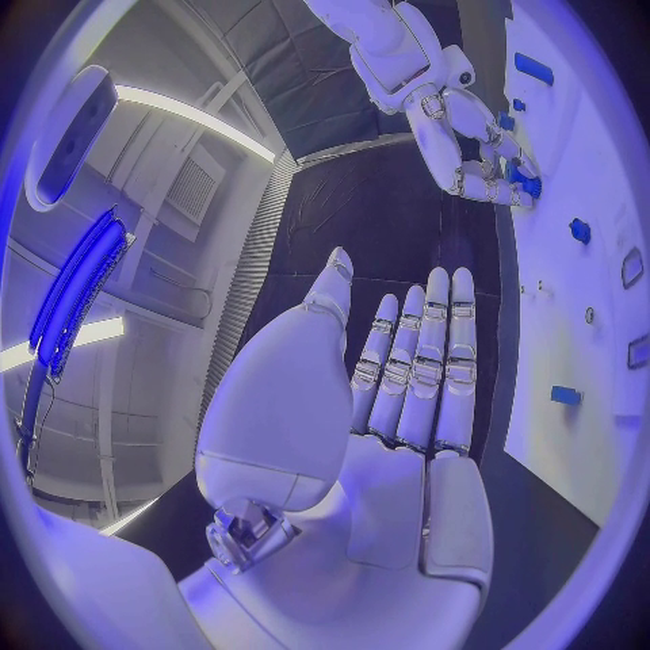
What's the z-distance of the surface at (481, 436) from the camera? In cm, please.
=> Roughly 45.0 cm.
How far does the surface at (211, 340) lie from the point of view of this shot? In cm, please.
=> Approximately 138.6 cm.
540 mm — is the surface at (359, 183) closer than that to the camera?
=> Nope.
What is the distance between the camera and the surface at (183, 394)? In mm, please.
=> It's 1357 mm away.
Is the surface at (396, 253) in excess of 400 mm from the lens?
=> Yep.
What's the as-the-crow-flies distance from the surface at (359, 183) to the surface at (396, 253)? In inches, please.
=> Best guess: 18.6 in.
